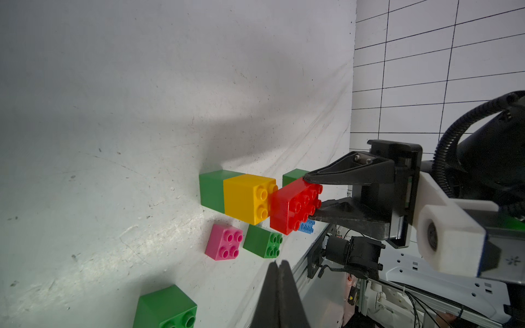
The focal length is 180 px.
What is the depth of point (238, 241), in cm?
21.5
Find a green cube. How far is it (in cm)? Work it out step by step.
Pixel: (166, 309)
Edge pixels: (137, 306), (196, 306)
Apparent span = 196 − 137 = 59 px
Real span ≈ 4.8 cm
Depth = focal length × real span / apparent span = 180 × 4.8 / 59 = 14.6 cm
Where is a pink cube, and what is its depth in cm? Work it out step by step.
Pixel: (225, 239)
Edge pixels: (209, 239), (239, 247)
Apparent span = √((239 − 209)² + (247 − 239)²) = 31 px
Real span ≈ 3.7 cm
Depth = focal length × real span / apparent span = 180 × 3.7 / 31 = 21.5 cm
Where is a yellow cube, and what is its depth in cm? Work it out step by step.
Pixel: (248, 189)
Edge pixels: (223, 194), (269, 202)
Apparent span = √((269 − 223)² + (202 − 194)²) = 47 px
Real span ≈ 4.3 cm
Depth = focal length × real span / apparent span = 180 × 4.3 / 47 = 16.5 cm
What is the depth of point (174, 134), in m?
0.168
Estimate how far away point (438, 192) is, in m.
0.141
